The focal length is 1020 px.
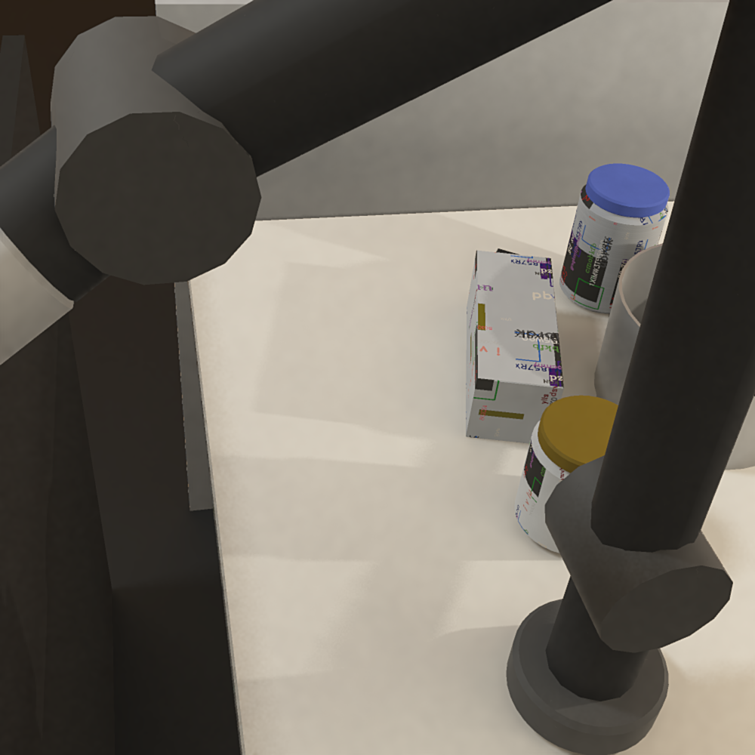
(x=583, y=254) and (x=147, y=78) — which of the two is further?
(x=583, y=254)

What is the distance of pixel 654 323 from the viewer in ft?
1.65

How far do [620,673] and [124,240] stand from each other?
44.3 cm

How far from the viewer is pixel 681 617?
615 mm

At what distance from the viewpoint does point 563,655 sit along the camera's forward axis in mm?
688

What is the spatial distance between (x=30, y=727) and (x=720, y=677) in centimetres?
49.5

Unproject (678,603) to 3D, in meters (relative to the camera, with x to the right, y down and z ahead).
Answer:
(0.178, 0.134, 0.603)

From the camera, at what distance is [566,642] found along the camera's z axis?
2.231ft

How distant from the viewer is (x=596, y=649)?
66.0 centimetres

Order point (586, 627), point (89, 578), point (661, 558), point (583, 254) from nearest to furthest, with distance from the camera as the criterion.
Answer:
point (661, 558) < point (586, 627) < point (583, 254) < point (89, 578)

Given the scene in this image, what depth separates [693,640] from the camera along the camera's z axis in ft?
2.56

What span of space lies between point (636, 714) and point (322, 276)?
573 millimetres

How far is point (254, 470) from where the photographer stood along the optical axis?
0.88m

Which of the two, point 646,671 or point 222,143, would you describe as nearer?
point 222,143

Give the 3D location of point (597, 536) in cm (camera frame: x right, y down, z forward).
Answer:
(13.2, 9.5, 61.1)

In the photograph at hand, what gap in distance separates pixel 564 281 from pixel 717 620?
41.8 centimetres

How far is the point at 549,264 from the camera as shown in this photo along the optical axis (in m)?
1.01
